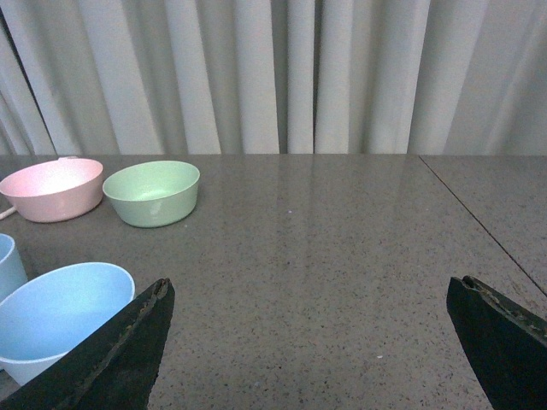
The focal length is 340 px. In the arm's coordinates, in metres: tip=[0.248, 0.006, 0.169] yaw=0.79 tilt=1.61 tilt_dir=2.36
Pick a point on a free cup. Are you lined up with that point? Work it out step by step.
Free cup: at (60, 311)
Spot straight below the gripper: below the picture
Offset right in the picture: about -0.159 m
Offset up in the picture: about 0.095 m
Picture right, in the arm's axes = (cos(yaw), sin(yaw)) = (cos(0.79), sin(0.79)) = (0.704, 0.710)
Picture up, in the arm's axes = (-sin(yaw), cos(yaw)) = (-0.710, 0.704)
Move = offset right * picture right + offset up * picture up = -0.159 * (0.704, 0.710) + 0.095 * (-0.710, 0.704) = (-0.179, -0.046) m
New position = tip + move = (0.248, 0.006) + (-0.179, -0.046) = (0.069, -0.040) m
Length of the move = sqrt((-0.179)^2 + (-0.046)^2) = 0.185 m
Lined up (within 0.02 m)? 0.185 >= 0.02, so no
